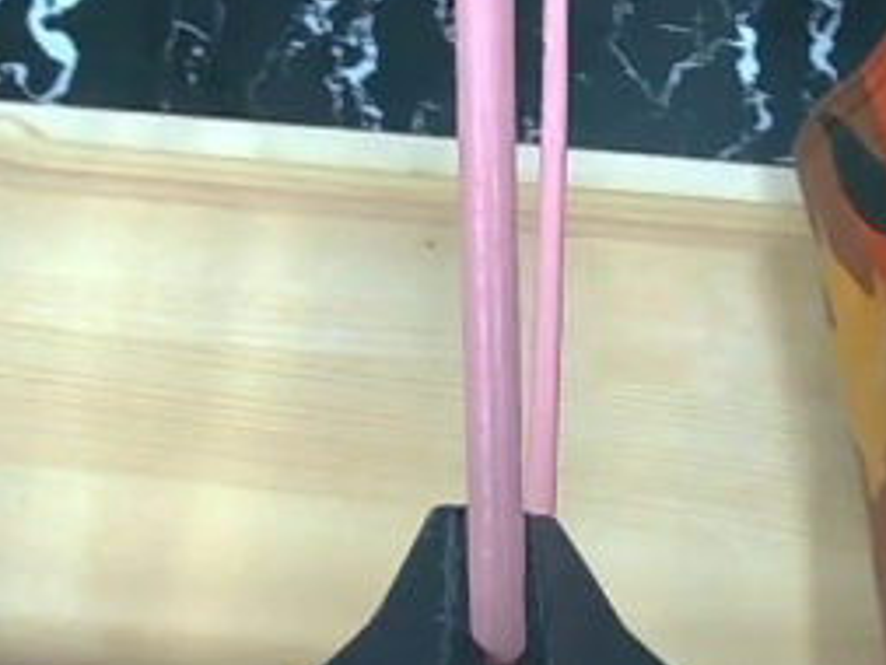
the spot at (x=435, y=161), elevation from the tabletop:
0.05 meters
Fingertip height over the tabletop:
0.38 meters
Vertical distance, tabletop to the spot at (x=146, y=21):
0.00 meters
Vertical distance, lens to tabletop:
0.53 meters
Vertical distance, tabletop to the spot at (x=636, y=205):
0.04 meters
